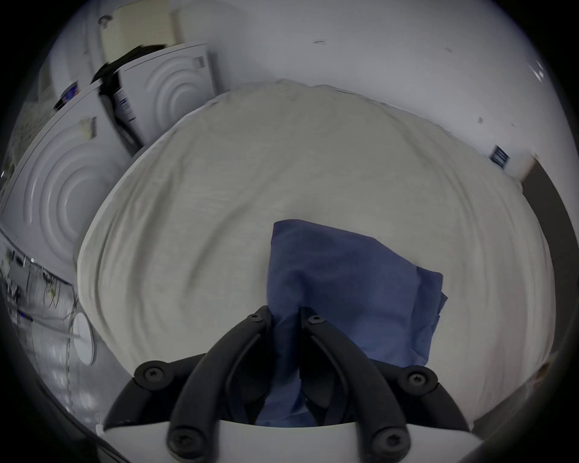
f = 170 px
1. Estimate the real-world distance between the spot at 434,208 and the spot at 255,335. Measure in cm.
About 34.4 cm apart.
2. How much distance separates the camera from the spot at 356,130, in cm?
36.4 cm.
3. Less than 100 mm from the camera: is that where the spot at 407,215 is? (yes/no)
No.
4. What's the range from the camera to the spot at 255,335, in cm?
The spot at 255,335 sits about 7.3 cm away.
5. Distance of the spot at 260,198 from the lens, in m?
Roughly 0.249 m.
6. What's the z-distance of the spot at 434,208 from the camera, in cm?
Roughly 24.3 cm from the viewpoint.
